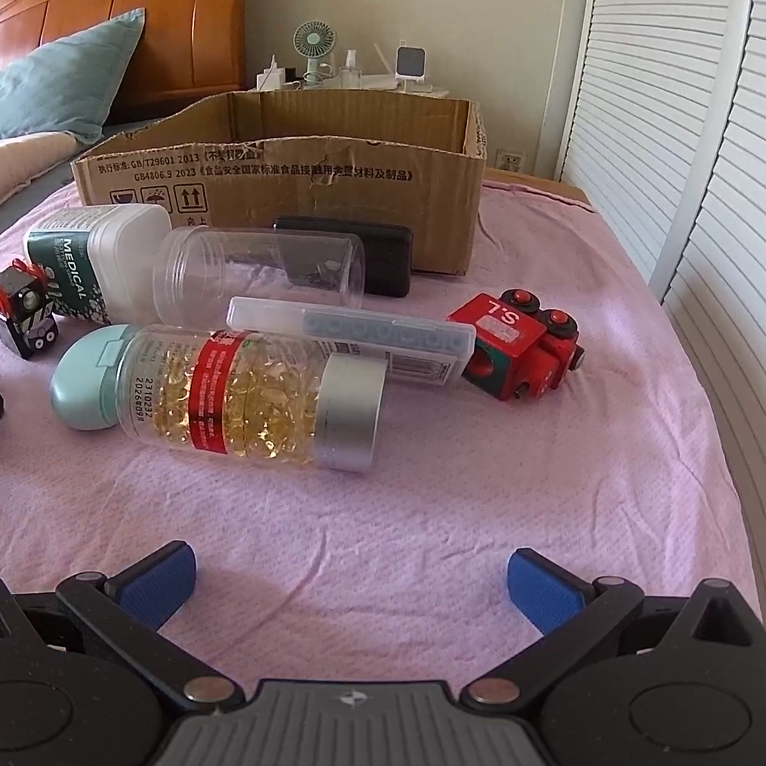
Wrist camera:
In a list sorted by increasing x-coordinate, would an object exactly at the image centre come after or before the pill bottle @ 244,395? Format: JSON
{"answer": "after"}

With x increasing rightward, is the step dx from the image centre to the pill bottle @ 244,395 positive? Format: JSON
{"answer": "no"}

